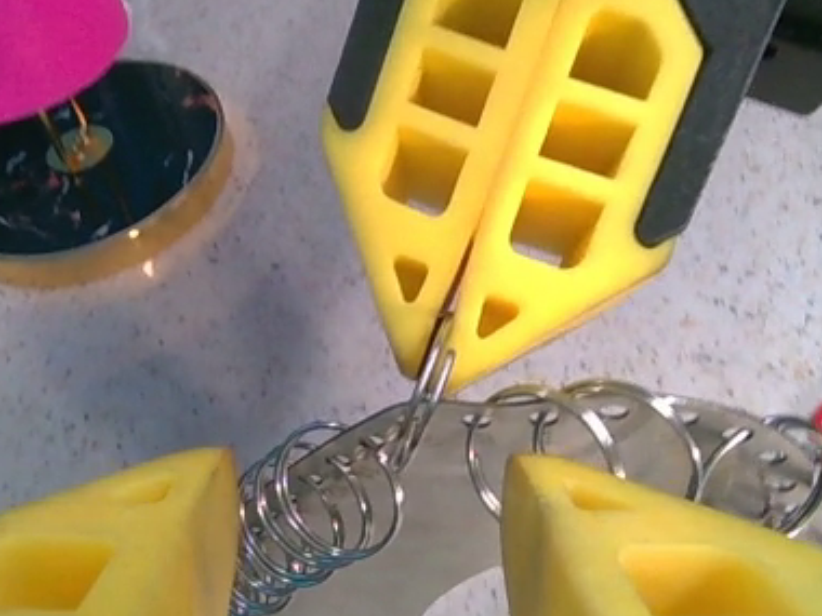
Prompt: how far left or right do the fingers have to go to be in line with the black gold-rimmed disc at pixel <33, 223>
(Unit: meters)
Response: 0.163 meters to the left

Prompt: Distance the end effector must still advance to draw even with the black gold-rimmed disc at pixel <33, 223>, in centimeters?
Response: about 28.3 centimeters

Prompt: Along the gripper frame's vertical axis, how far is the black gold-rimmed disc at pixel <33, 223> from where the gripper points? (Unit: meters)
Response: 0.126 meters down

